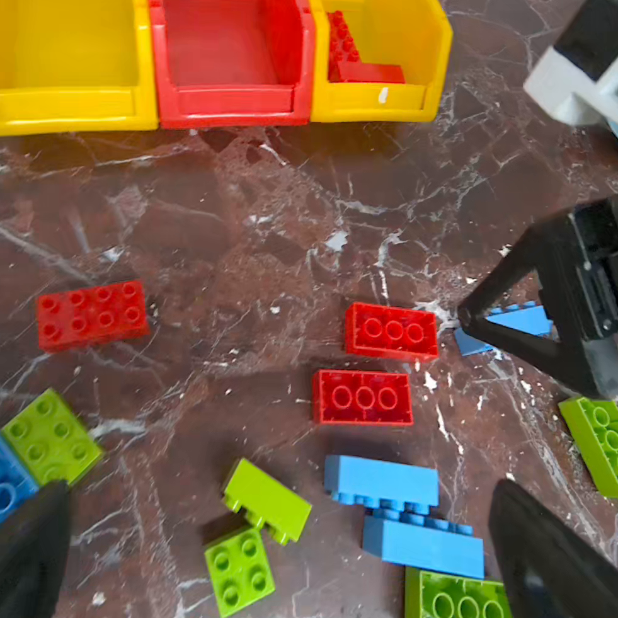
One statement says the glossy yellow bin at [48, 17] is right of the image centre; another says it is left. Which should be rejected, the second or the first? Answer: The first.
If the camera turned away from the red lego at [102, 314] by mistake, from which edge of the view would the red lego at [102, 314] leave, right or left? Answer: Left.
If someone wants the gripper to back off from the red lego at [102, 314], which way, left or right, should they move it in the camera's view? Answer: Right.
